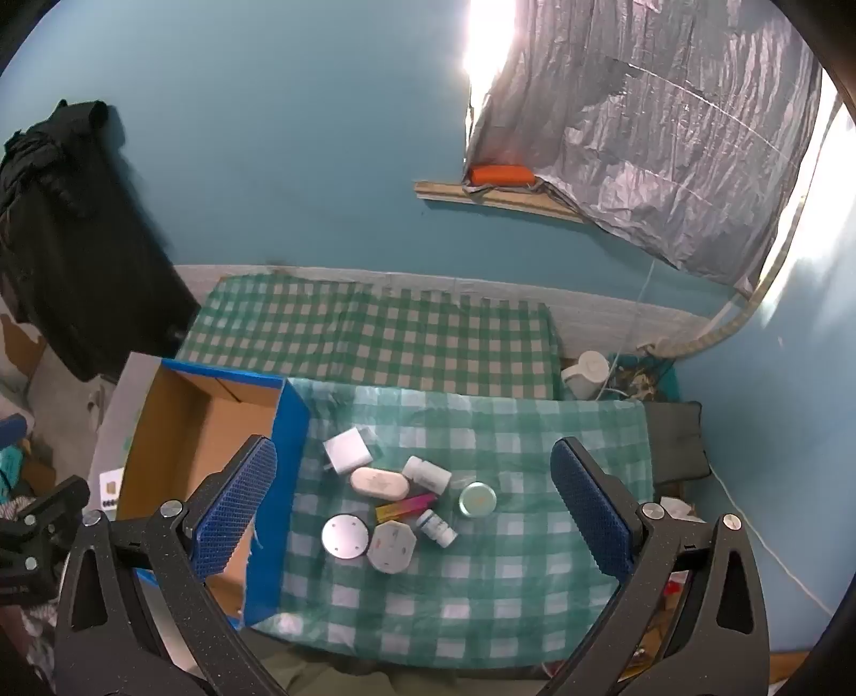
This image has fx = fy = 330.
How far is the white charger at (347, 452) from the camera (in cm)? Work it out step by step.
Physical span ≈ 5.0 cm
Endpoints: (338, 434), (355, 469)
Span in pixels = √((355 − 338)² + (469 − 434)²) = 39 px
Distance = focal length × physical span ÷ span in pixels = 330 × 5.0 ÷ 39 = 42.3 cm
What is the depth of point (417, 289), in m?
1.000
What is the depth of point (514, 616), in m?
0.303
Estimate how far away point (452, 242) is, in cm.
85.5
